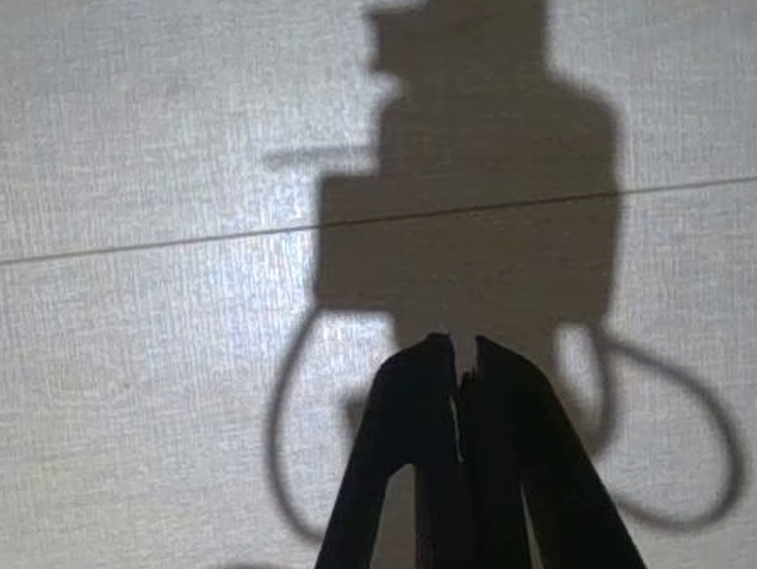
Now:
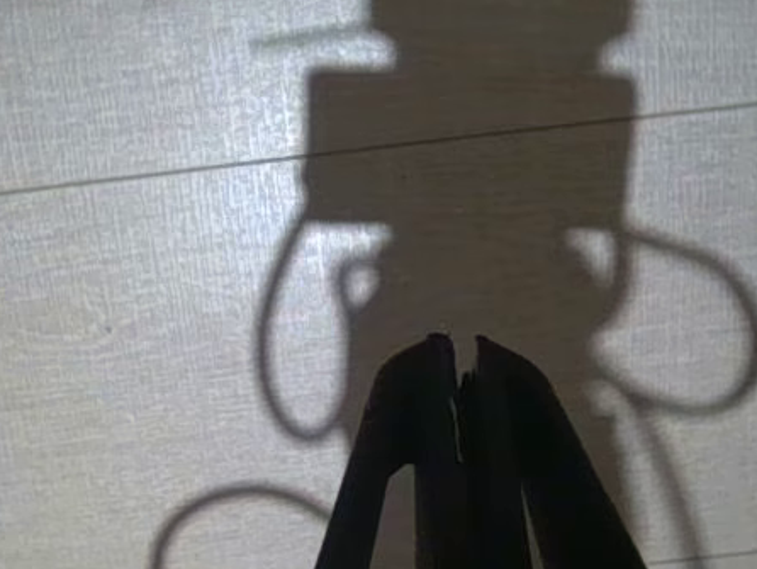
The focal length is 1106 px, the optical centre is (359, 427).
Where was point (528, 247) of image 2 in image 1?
[516, 311]
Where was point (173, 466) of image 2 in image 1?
[184, 516]
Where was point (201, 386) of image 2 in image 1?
[211, 440]
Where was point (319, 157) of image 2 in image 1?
[325, 233]
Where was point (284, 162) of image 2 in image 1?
[292, 232]
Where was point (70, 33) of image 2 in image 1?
[100, 115]
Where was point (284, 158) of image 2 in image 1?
[292, 229]
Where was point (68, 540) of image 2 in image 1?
out of view
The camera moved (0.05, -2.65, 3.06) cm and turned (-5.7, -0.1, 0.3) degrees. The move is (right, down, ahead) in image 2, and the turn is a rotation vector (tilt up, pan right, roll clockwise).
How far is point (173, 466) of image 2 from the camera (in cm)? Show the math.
In image 1: (184, 516)
Lens distortion: small
With the camera's turn undone = (184, 516) rotated by (5.7, 0.1, -0.3) degrees = (187, 407)
Shift in y = 407 − 466 = -59 px
Pixels from centre = 407 − 427 = -20 px
Depth = (focal length × move down − pixels from centre × move ahead) / shift = (1106 × (-2.65) − (-20) × 3.06) / (-59) = (-2930.9 − (-61.2)) / (-59) = -2869.7 / (-59) = 48.6 cm
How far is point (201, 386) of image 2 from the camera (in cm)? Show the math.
In image 1: (211, 440)
Lens distortion: small
With the camera's turn undone = (211, 440) rotated by (5.7, 0.1, -0.3) degrees = (212, 331)
Shift in y = 331 − 386 = -55 px
Pixels from centre = 331 − 427 = -96 px
Depth = (focal length × move down − pixels from centre × move ahead) / shift = (1106 × (-2.65) − (-96) × 3.06) / (-55) = (-2930.9 − (-293.76)) / (-55) = -2637.14 / (-55) = 47.9 cm
